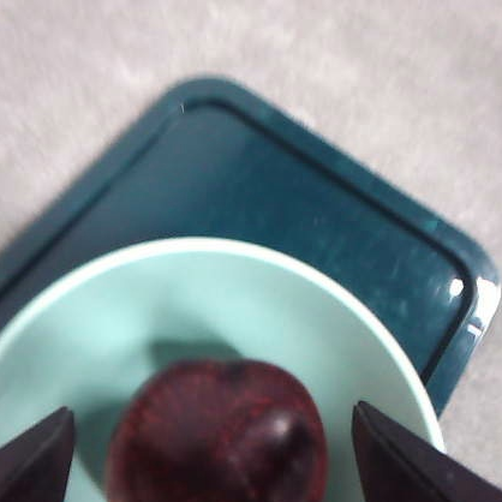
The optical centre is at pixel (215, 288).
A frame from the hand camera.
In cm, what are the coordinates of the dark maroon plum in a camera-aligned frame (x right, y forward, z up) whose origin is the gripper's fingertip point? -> [-0.1, 0.7, -1.4]
